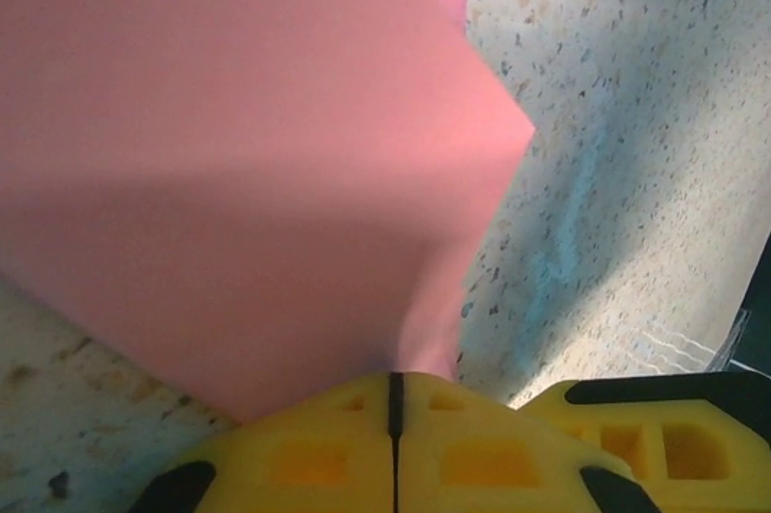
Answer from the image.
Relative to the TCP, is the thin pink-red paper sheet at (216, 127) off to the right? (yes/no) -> no
